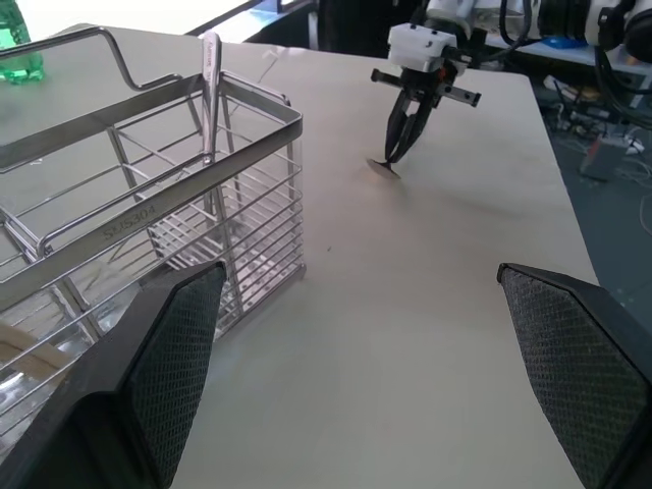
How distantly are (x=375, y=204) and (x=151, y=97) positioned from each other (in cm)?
21.1

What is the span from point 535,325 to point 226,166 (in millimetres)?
160

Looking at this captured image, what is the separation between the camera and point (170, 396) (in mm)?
69

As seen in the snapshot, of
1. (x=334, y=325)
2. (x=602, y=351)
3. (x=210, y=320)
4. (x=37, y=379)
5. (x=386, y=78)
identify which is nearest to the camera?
(x=602, y=351)

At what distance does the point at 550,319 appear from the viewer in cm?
7.9

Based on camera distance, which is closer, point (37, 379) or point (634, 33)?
point (37, 379)

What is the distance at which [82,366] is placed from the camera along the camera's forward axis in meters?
0.060

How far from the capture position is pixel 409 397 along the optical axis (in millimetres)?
245

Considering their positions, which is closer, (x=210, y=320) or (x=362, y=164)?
(x=210, y=320)

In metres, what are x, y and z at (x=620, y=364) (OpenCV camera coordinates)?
(0.045, 0.018, 0.061)

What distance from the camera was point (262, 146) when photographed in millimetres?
212

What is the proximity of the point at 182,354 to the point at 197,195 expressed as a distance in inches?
5.22

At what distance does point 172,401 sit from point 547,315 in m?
0.073

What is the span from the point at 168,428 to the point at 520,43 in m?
0.429

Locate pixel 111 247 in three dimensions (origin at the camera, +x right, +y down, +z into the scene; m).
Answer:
(-0.089, 0.000, 0.167)

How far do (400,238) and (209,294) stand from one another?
0.893 feet

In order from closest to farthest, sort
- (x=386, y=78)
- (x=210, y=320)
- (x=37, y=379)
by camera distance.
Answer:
(x=210, y=320) < (x=37, y=379) < (x=386, y=78)

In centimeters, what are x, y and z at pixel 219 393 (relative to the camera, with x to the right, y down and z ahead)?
(-6.4, 9.0, 24.4)

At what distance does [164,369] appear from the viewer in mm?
67

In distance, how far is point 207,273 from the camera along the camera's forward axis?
89 millimetres

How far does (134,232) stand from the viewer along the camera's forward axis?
17.2 cm

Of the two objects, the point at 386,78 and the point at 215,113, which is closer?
the point at 215,113

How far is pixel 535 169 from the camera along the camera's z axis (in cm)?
43.7
